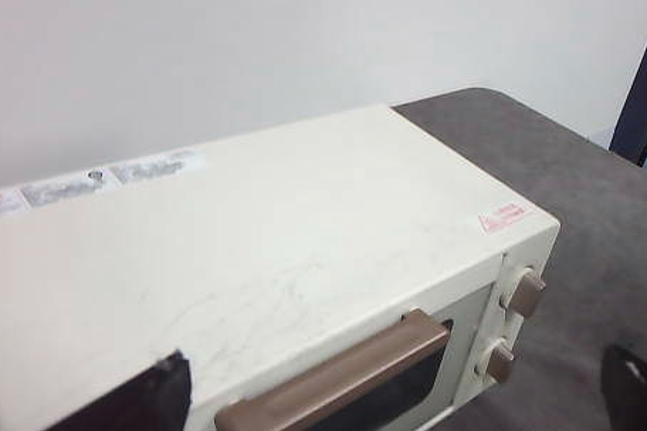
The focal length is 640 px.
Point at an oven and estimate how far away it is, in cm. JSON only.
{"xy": [219, 257], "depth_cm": 37.4}
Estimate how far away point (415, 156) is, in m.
0.511
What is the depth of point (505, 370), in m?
0.512
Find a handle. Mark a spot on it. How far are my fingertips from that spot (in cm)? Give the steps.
Where the fingertips would meet: at (403, 368), depth ≈ 12.3 cm
Handle: at (332, 384), depth ≈ 32.5 cm
Ahead = object depth − fingertip depth = 32.5 − 12.3 = 20.2 cm
Right of the fingertips ≈ -3.4 cm
Down from the fingertips ≈ 5.7 cm
Distance = √(ahead² + right² + down²) = √(20.2² + (-3.4)² + 5.7²) = 21.3 cm
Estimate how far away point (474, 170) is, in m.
0.506
